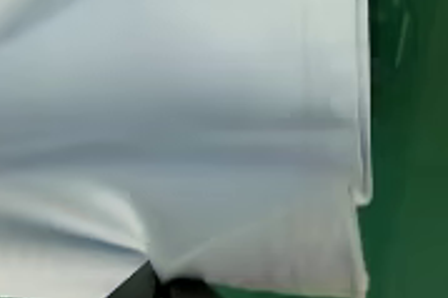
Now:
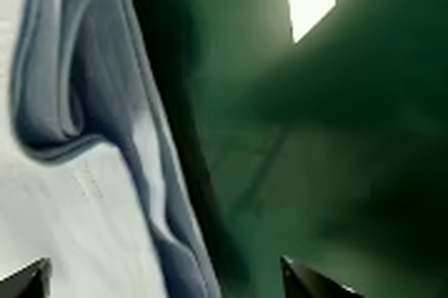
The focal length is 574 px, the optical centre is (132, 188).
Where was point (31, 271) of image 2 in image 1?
on the gripper
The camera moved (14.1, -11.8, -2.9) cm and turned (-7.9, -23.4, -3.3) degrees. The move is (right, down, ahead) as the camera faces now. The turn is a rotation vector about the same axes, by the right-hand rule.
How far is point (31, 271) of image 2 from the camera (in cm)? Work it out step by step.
Same point in image 1: it moves with the camera, so can't triangulate
Depth ~ 15.7 cm
